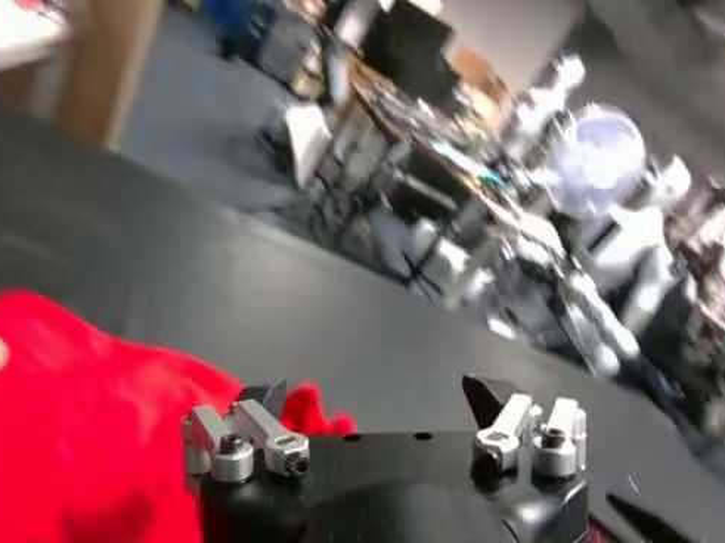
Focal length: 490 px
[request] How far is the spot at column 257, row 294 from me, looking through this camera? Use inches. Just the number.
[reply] 18.7
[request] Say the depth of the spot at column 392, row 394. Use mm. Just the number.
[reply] 463
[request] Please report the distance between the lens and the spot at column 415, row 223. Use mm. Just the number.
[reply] 4138
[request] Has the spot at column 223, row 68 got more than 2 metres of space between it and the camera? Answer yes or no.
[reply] yes
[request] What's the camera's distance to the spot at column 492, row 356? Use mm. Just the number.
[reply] 654
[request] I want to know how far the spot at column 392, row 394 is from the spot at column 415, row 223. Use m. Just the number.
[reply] 3.736
